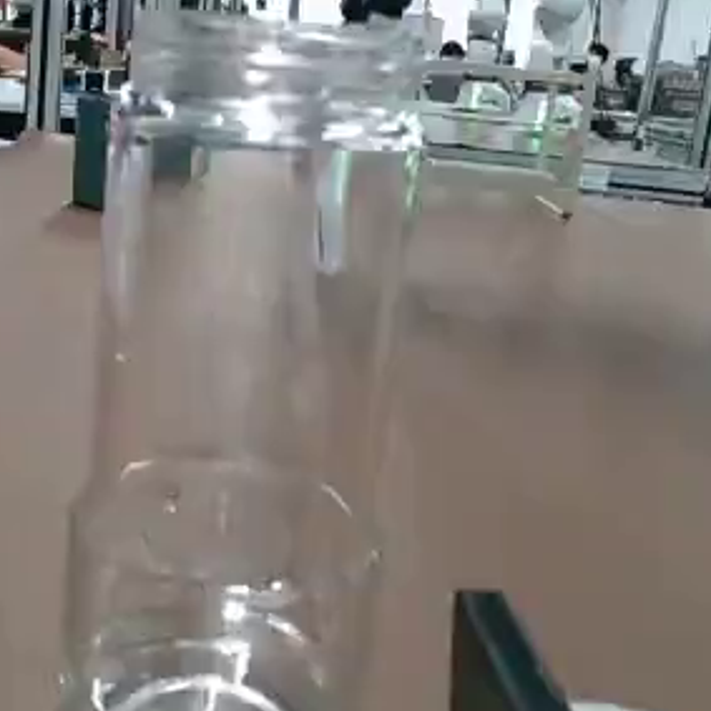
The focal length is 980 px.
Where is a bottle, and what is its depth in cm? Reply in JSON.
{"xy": [262, 139], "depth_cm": 14.4}
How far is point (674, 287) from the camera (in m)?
0.780
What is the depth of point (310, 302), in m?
0.151
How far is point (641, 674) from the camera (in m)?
0.262
